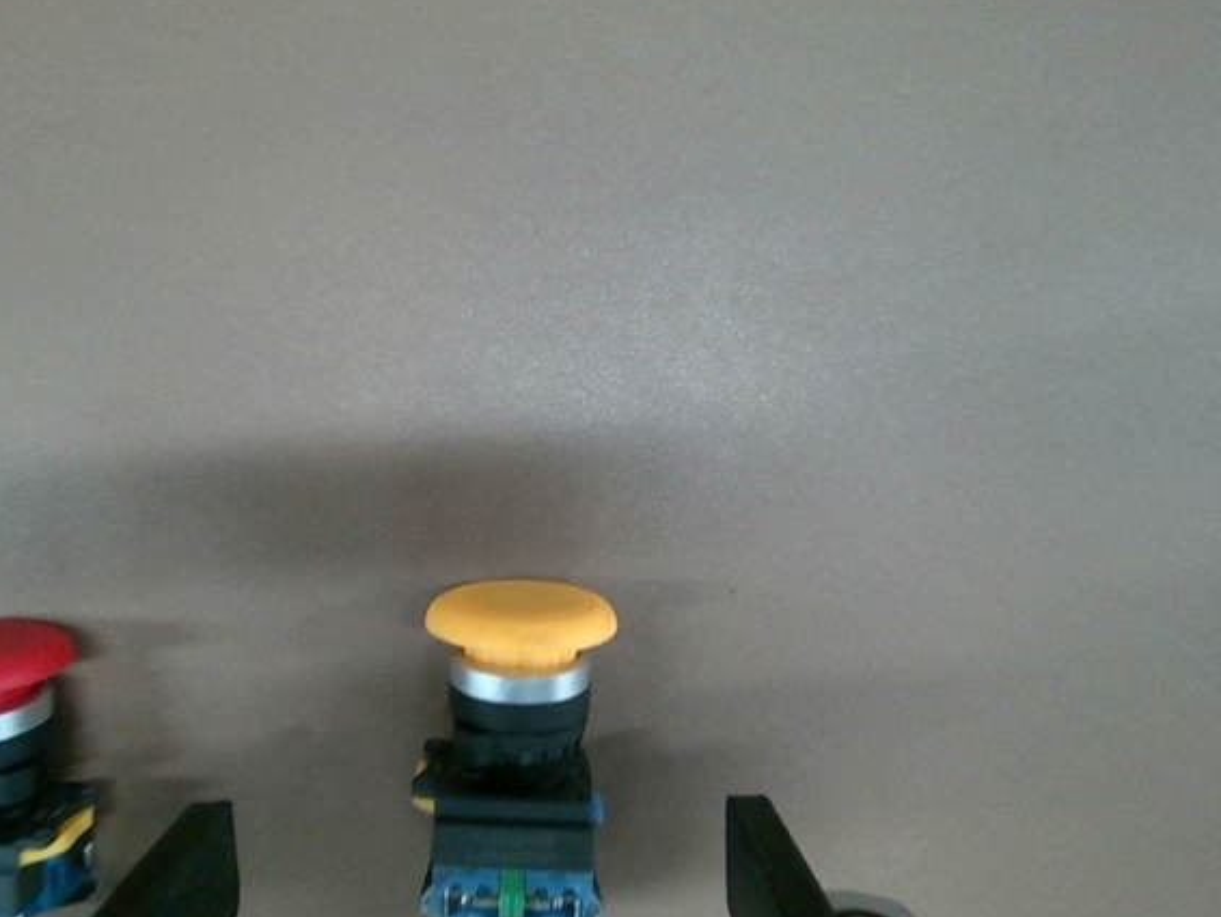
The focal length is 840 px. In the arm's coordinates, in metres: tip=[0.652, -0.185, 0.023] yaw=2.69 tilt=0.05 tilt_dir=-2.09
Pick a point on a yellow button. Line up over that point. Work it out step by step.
Yellow button: pixel (514, 624)
Spot straight below the gripper: (483, 794)
Gap right in the picture ≈ 0.007 m
Gap up in the picture ≈ 0.036 m
Picture right, in the arm's axes = (cos(yaw), sin(yaw)) = (cos(2.69), sin(2.69)) = (-0.900, 0.436)
Picture up, in the arm's axes = (-sin(yaw), cos(yaw)) = (-0.436, -0.900)
Move = gap right · picture right + gap up · picture up = 0.007 · (-0.900, 0.436) + 0.036 · (-0.436, -0.900) = (-0.022, -0.029) m
Target = tip + move = (0.652, -0.185) + (-0.022, -0.029) = (0.630, -0.214) m
Distance to move = √((-0.022)² + (-0.029)²) = 0.036 m
Lined up before the move (within 0.02 m)? 0.036 ≥ 0.02, so no
